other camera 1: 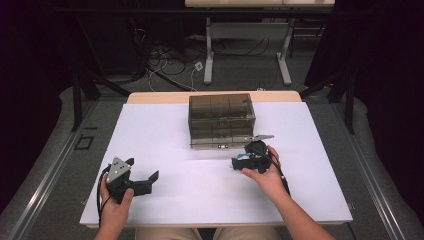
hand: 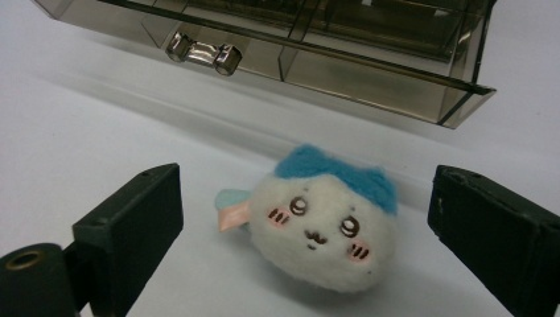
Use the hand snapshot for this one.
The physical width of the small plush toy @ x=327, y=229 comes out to 60 millimeters.
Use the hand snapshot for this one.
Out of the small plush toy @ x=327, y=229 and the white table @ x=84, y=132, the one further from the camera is the white table.
